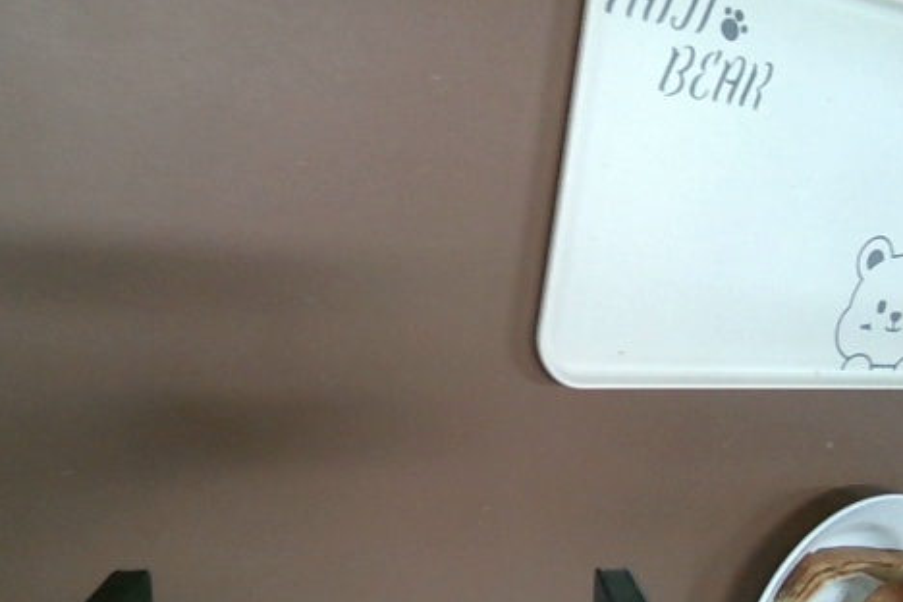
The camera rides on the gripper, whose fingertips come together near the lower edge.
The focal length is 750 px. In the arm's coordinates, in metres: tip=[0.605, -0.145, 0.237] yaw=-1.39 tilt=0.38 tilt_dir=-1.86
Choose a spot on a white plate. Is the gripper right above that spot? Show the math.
White plate: pixel (795, 137)
Spot straight below the gripper: (245, 317)
Gap right in the picture ≈ 0.357 m
Gap up in the picture ≈ 0.076 m
Picture right, in the arm's axes = (cos(yaw), sin(yaw)) = (cos(-1.39), sin(-1.39)) = (0.180, -0.984)
Picture up, in the arm's axes = (-sin(yaw), cos(yaw)) = (0.984, 0.180)
Move = gap right * picture right + gap up * picture up = 0.357 * (0.180, -0.984) + 0.076 * (0.984, 0.180) = (0.139, -0.338) m
Target = tip + move = (0.605, -0.145) + (0.139, -0.338) = (0.744, -0.483) m
Distance to move = sqrt(0.139^2 + (-0.338)^2) = 0.365 m
Lined up (within 0.02 m)? 0.365 >= 0.02, so no
